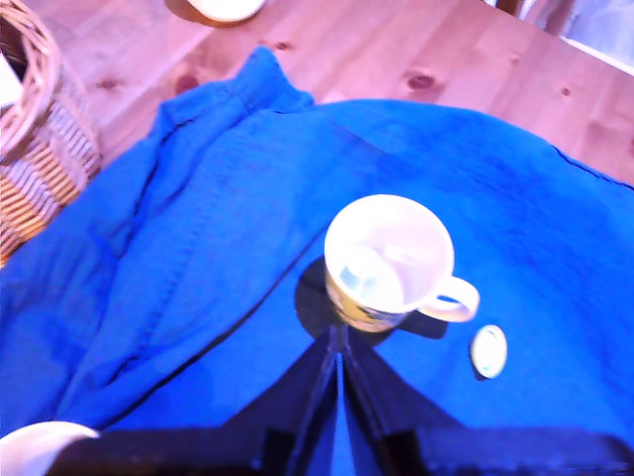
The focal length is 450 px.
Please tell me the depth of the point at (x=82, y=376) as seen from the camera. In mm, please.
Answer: Approximately 292 mm
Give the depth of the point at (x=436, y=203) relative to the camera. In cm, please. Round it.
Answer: Approximately 38 cm
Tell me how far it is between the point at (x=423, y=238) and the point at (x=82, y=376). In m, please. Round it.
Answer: Approximately 0.24 m
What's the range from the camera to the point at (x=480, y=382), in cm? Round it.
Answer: Approximately 33 cm
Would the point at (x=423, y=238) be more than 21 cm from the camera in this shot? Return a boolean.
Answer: True
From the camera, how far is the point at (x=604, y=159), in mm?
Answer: Approximately 429 mm
